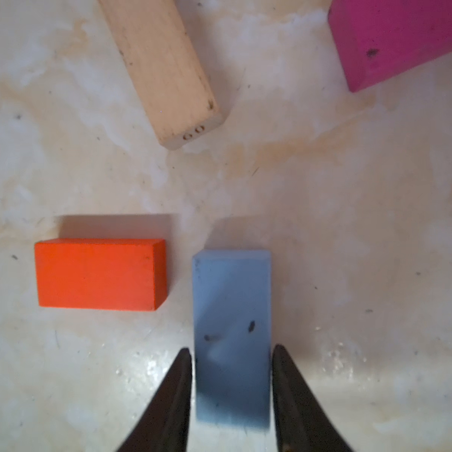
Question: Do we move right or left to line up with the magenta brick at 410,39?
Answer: Should be right.

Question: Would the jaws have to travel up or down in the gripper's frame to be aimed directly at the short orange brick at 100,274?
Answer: Move up.

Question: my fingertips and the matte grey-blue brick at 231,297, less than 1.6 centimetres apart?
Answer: No.

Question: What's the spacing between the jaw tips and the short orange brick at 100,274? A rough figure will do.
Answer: It's 6 centimetres.

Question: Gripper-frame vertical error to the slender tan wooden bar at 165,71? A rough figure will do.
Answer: You'd move 9 centimetres up.

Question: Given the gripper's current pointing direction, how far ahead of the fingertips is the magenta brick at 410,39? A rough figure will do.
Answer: 3 centimetres more.

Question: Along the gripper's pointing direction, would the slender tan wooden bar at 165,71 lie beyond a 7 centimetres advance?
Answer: No.

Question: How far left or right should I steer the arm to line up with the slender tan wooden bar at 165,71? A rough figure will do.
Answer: My estimate is 2 centimetres left.

